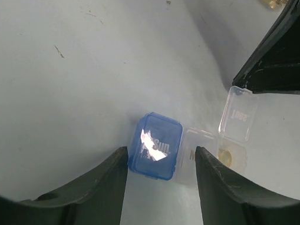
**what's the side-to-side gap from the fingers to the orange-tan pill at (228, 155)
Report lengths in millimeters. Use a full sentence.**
Lining my fingers up with the orange-tan pill at (228, 155) takes a sideways move of 54 millimeters right.

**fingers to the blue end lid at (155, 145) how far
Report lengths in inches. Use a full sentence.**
The distance from the fingertips to the blue end lid at (155, 145) is 0.5 inches.

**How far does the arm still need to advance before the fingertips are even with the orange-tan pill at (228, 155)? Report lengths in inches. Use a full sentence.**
Moving straight along its axis, the tool tip reaches the level of the orange-tan pill at (228, 155) after 0.5 inches.

